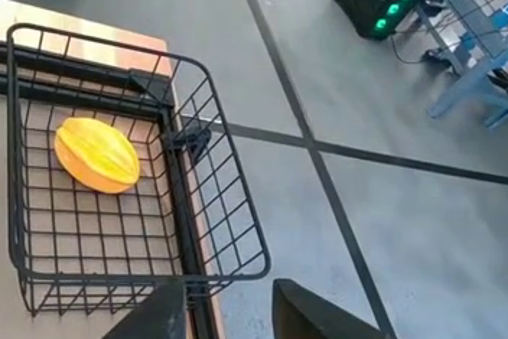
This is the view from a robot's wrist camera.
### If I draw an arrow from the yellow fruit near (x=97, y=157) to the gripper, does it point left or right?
right

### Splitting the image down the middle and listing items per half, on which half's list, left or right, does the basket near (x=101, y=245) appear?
left

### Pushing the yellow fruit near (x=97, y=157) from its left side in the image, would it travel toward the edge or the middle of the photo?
the middle

